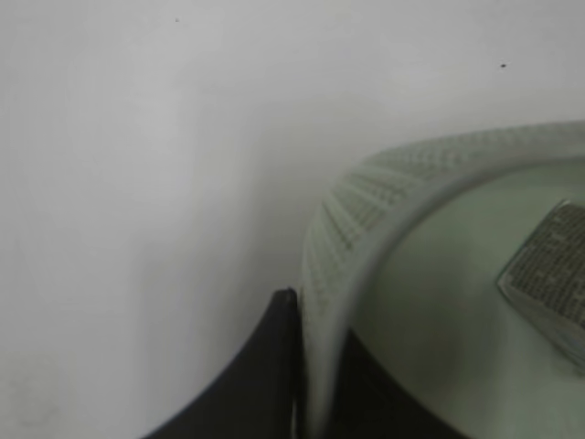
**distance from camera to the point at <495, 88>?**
0.196 metres.

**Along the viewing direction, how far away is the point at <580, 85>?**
0.200 metres.

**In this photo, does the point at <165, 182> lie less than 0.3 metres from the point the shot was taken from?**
Yes.

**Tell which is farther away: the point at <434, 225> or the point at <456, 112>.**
The point at <456, 112>.

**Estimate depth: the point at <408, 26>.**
0.190 metres.

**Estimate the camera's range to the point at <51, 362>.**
0.202 metres.

